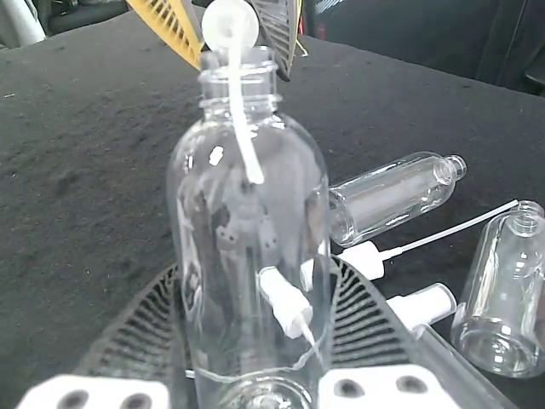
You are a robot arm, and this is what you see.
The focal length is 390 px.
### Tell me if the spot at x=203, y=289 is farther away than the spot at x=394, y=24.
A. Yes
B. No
B

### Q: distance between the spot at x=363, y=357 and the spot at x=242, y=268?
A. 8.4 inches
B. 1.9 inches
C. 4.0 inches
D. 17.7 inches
B

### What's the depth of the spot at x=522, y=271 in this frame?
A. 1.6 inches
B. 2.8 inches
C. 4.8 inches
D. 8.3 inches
D

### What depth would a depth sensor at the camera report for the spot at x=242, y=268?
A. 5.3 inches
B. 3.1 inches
A

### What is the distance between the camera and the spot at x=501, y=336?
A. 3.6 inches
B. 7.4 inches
B

